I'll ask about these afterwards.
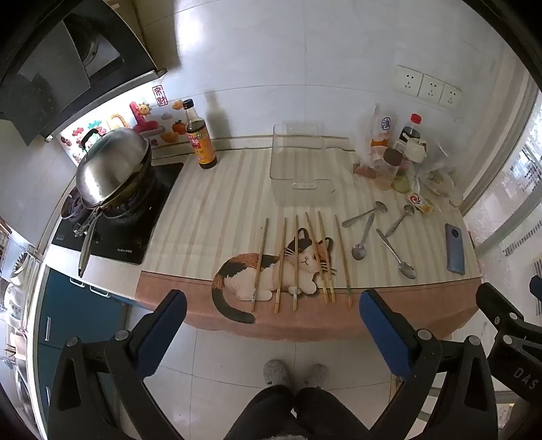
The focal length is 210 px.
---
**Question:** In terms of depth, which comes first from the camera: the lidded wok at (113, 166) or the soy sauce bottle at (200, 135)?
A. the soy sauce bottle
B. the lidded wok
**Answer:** B

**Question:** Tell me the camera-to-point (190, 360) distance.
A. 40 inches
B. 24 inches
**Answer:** A

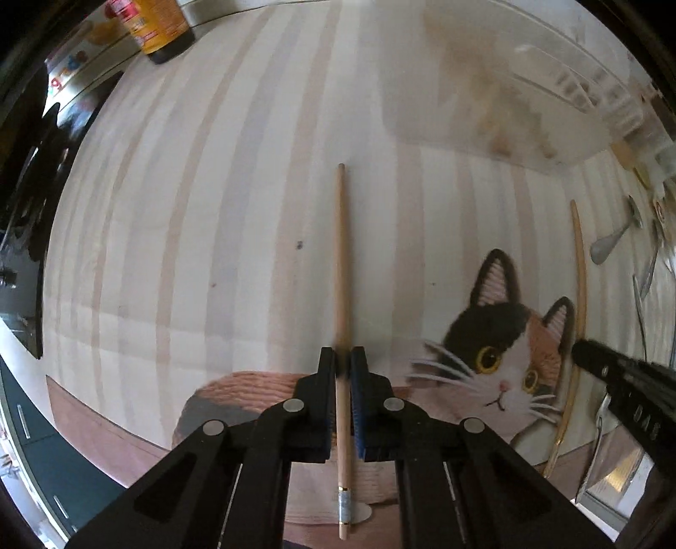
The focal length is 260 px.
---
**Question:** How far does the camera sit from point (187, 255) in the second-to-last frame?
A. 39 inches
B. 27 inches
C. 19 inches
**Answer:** C

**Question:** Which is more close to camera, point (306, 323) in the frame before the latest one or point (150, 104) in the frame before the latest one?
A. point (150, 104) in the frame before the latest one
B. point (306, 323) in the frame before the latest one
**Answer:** B

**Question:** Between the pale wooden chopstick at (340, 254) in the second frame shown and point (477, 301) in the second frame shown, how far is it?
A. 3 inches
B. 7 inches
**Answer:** A

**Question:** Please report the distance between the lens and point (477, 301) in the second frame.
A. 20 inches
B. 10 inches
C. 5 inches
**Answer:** C

